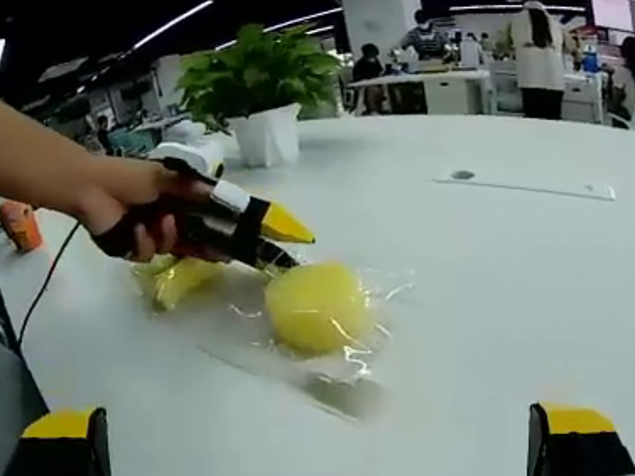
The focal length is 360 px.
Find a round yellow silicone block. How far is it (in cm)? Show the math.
Position in the image: (318, 302)
Opposite edges: (271, 324), (363, 293)
Size in the image = √((363 − 271)² + (324 − 293)²) = 97 px
Physical size ≈ 7.4 cm
Distance from the camera = focal length × physical size ÷ size in the image = 360 × 7.4 ÷ 97 = 27.5 cm
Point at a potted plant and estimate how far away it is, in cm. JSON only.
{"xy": [250, 85], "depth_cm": 65.2}
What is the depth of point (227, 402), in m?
0.24
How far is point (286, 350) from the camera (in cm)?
27.8
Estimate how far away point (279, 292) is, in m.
0.28
